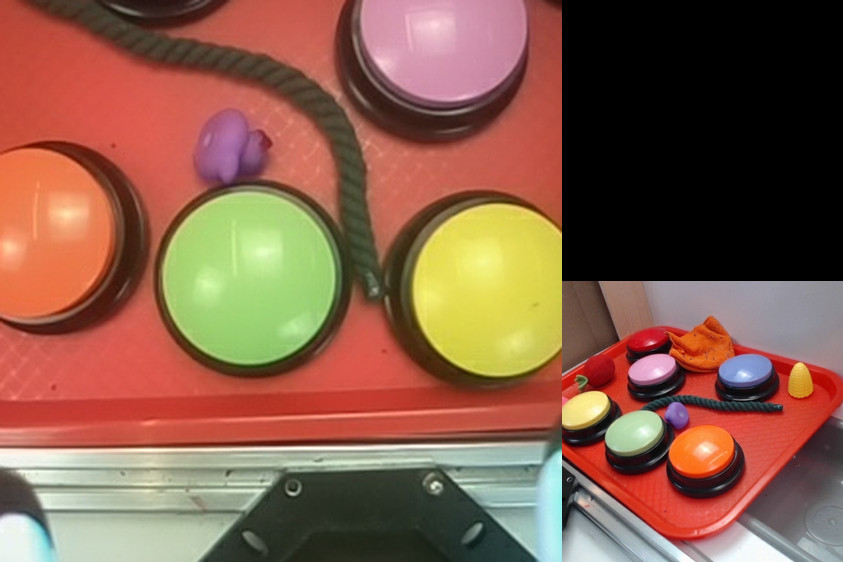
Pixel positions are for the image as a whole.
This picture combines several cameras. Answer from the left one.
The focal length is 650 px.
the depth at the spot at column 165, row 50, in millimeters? About 297 mm.
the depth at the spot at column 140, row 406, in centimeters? The spot at column 140, row 406 sits about 29.6 cm away.
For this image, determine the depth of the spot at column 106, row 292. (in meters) 0.280 m from the camera.
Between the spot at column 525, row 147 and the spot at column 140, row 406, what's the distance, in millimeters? About 215 mm apart.
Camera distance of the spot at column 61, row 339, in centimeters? I'd estimate 30.1 cm.
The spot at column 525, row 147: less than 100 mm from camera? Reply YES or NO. NO
